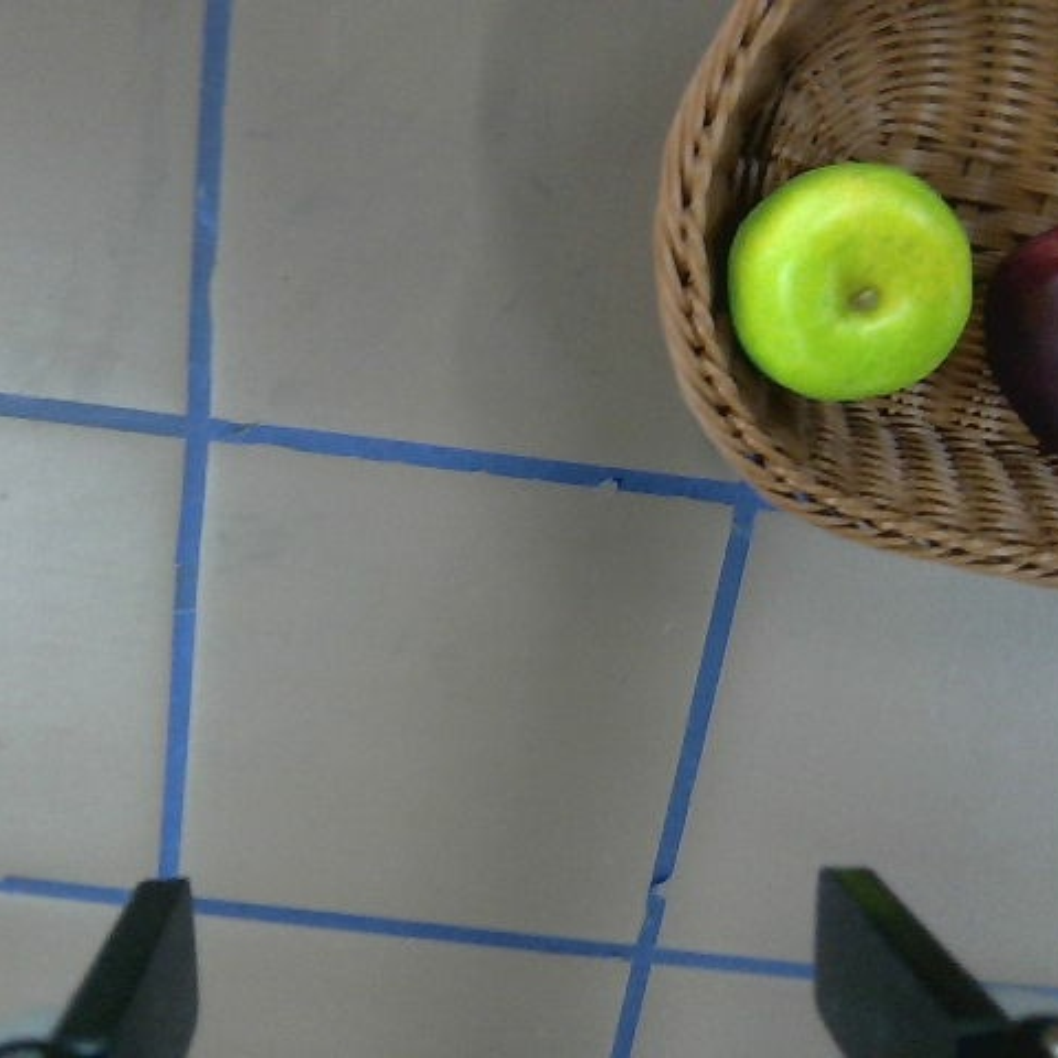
Which sits closer to the frame's left border: the lime-green round apple at [851, 258] or the dark maroon apple at [1052, 314]?
the lime-green round apple
Suppose a calibration error shifted a marker from the lime-green round apple at [851, 258] to the dark maroon apple at [1052, 314]. In which direction is the shift, right or left?
right
